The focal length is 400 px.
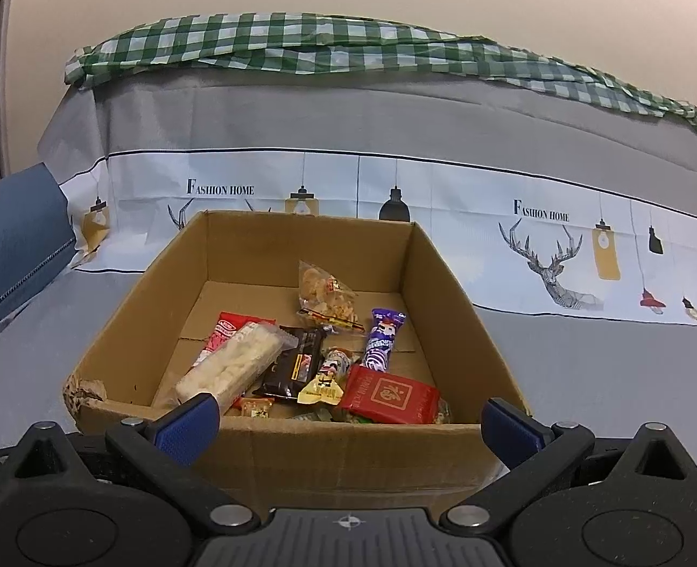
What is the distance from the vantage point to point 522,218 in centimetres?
72.7

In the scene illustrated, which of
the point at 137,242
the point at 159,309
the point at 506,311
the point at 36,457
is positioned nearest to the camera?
the point at 36,457

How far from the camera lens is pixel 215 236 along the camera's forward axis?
0.503 metres

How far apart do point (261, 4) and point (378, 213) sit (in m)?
0.548

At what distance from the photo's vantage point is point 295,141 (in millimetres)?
698

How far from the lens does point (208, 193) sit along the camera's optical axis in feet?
2.304

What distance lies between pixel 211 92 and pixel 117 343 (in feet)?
1.869

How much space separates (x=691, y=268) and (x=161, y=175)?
1202 mm

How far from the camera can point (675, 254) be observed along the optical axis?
2.392 feet

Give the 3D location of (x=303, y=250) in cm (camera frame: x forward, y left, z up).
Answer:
(51.8, 5.8, 4.2)

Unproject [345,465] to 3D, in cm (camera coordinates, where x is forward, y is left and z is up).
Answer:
(21.3, 0.2, -10.4)

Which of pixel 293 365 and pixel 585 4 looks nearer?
pixel 293 365

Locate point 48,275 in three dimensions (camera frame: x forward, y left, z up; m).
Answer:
(0.547, 0.511, 0.021)

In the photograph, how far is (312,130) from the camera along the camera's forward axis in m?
0.696

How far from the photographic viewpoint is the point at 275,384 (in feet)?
1.149

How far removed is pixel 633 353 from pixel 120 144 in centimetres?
97.3

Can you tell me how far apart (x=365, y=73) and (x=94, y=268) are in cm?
58.5

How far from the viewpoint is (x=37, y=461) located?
2.55 inches

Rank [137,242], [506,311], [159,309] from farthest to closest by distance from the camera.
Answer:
[137,242], [506,311], [159,309]

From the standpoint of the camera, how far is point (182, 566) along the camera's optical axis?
1.63 inches

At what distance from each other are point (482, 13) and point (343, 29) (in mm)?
344

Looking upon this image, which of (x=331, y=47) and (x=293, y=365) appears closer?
(x=293, y=365)

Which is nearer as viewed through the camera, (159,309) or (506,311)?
(159,309)
